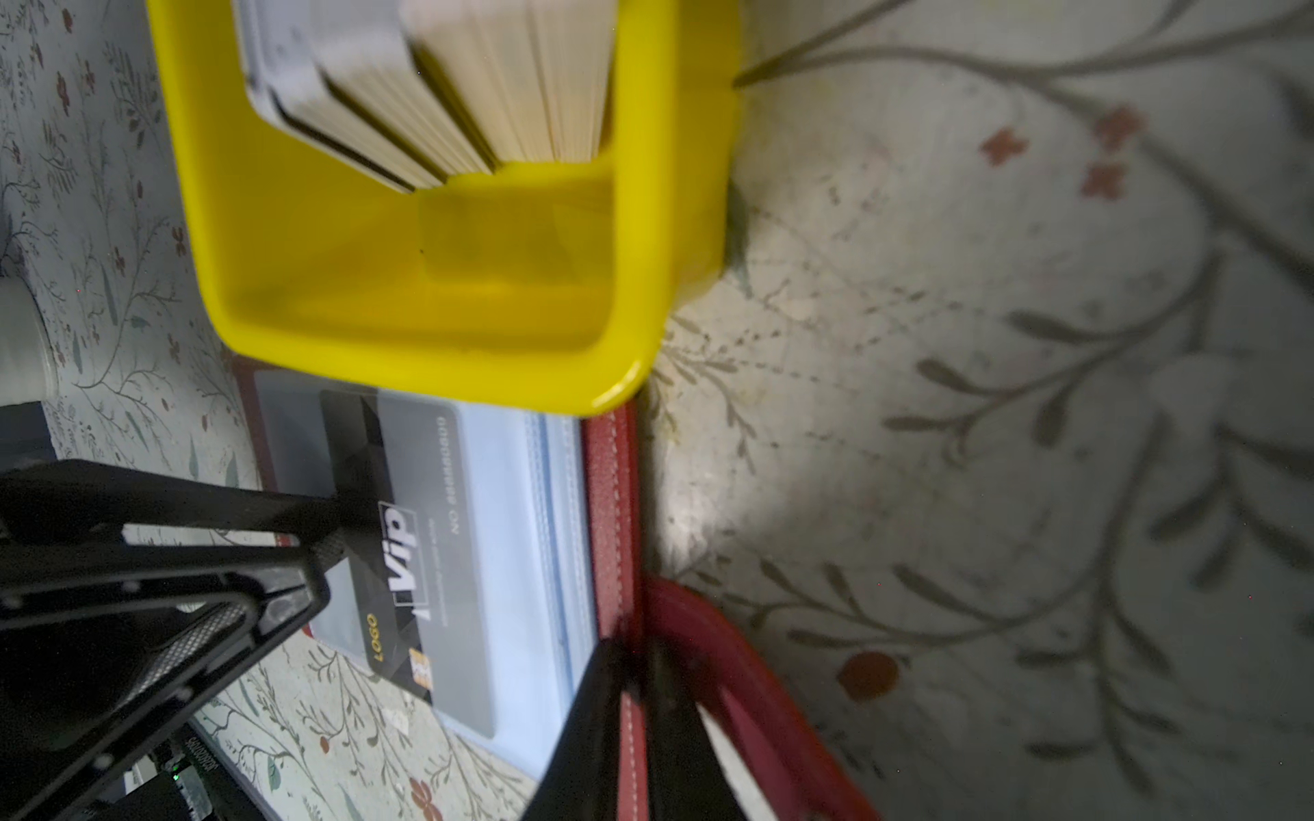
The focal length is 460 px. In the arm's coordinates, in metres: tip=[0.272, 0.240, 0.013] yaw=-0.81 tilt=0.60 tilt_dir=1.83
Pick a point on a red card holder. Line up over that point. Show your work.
Red card holder: pixel (645, 605)
Spot straight below the gripper: (640, 666)
Gap right in the image ≈ 0.000 m
Gap up in the image ≈ 0.012 m
Image right, in the arm's axes = (cos(yaw), sin(yaw)) = (cos(-0.81), sin(-0.81)) = (0.689, -0.724)
Image up, in the arm's axes = (-sin(yaw), cos(yaw)) = (0.724, 0.689)
Move = gap right × image right + gap up × image up = 0.000 × (0.689, -0.724) + 0.012 × (0.724, 0.689) = (0.009, 0.008) m
Target = tip + move = (0.272, 0.240) + (0.009, 0.008) = (0.281, 0.248) m
Length of the move = √(0.009² + 0.008²) = 0.012 m
Lined up before the move (within 0.02 m)? 0.012 < 0.02, so yes
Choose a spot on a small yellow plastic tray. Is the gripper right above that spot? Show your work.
Small yellow plastic tray: pixel (499, 289)
Spot straight below the gripper: (640, 666)
Gap right in the image ≈ -0.036 m
Gap up in the image ≈ 0.071 m
Image right, in the arm's axes = (cos(yaw), sin(yaw)) = (cos(-0.81), sin(-0.81)) = (0.689, -0.724)
Image up, in the arm's axes = (-sin(yaw), cos(yaw)) = (0.724, 0.689)
Move = gap right × image right + gap up × image up = -0.036 × (0.689, -0.724) + 0.071 × (0.724, 0.689) = (0.027, 0.075) m
Target = tip + move = (0.272, 0.240) + (0.027, 0.075) = (0.299, 0.315) m
Length of the move = √(0.027² + 0.075²) = 0.080 m
Lined up (within 0.02 m)? 0.080 ≥ 0.02, so no
